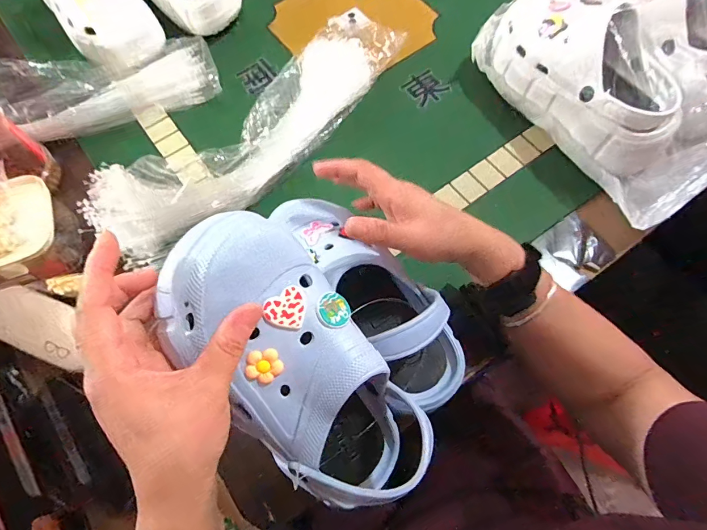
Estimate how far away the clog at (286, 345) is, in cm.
26.7
